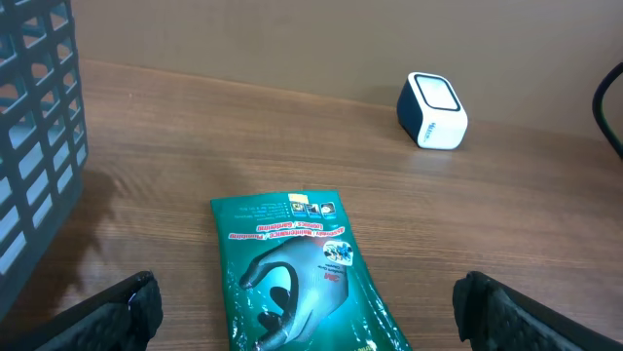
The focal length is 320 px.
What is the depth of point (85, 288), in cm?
23.8
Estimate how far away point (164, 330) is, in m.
0.226
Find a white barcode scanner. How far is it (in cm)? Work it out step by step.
Position in the image: (434, 110)
Edge pixels: (396, 111), (464, 111)
Apparent span = 464 - 396 = 68 px
Real span ≈ 11.5 cm
Depth = focal length * real span / apparent span = 320 * 11.5 / 68 = 54.1 cm
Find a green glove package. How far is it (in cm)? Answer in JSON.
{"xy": [291, 268], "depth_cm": 26.8}
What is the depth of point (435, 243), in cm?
35.6
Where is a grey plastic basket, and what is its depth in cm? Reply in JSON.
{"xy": [35, 116], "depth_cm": 21.6}
